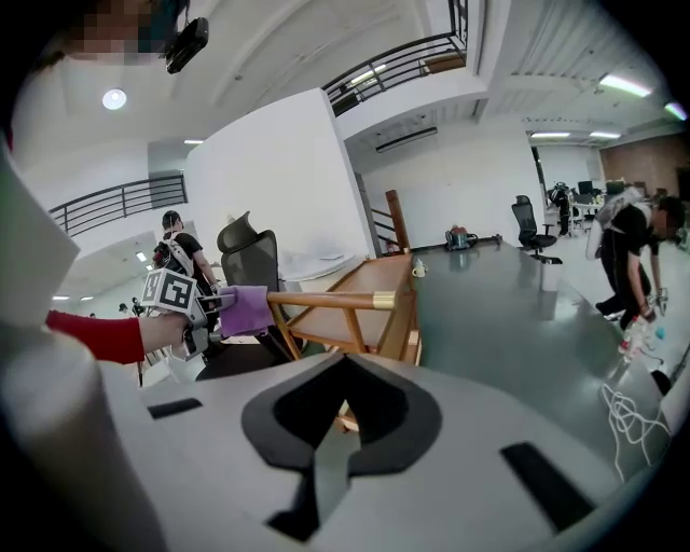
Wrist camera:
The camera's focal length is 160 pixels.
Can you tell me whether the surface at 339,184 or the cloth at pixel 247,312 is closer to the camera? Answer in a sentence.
Of the surface at 339,184 and the cloth at pixel 247,312, the shallower in depth is the cloth at pixel 247,312.
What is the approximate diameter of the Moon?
The Moon is approximately 3,474 kilometres in diameter.
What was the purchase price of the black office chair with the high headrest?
The price of the chair cannot be determined from the photo.
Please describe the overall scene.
The photo shows a bright indoor workspace with white walls, ceiling lights and an upper level with dark railings. An arm in a red sleeve reaches in from the left, with a purple cloth held against a wooden piece of furniture, while other people are visible to the left and right. Black office chairs and a large grey-green surface are also visible.
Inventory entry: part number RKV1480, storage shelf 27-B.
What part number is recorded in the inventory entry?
RKV1480
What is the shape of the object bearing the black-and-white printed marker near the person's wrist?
A cube
